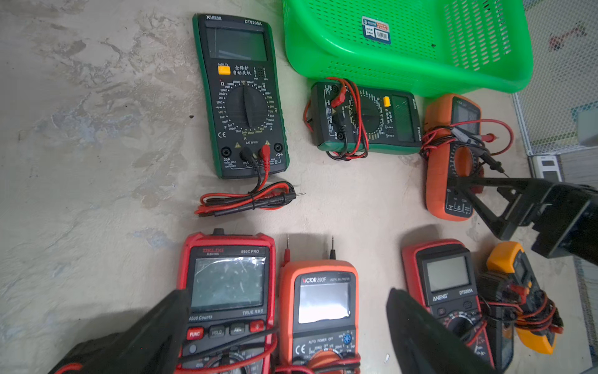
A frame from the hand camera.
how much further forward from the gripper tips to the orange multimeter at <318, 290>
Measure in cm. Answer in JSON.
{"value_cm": 7.2}

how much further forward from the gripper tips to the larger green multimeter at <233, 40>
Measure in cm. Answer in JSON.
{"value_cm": 20.6}

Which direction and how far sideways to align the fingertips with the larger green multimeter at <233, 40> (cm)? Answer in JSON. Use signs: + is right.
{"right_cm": -6.0}

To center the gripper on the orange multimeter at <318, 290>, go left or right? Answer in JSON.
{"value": "right"}

